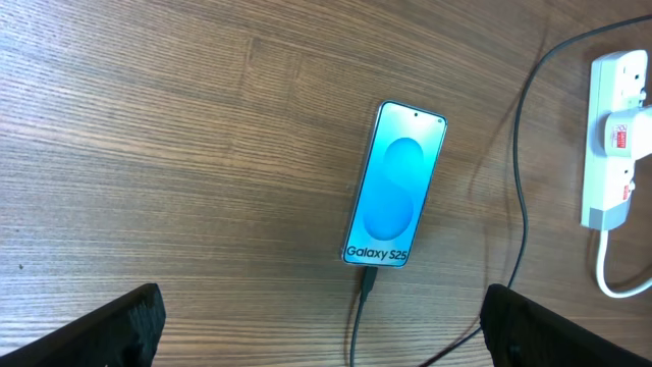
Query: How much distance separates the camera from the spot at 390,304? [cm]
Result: Its depth is about 33.3cm.
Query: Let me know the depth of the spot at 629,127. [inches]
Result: 12.9in.
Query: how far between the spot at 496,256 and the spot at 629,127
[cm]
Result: Looks like 18.3cm.
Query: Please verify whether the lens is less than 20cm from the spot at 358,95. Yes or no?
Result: No
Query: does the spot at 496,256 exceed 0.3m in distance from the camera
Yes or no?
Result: Yes
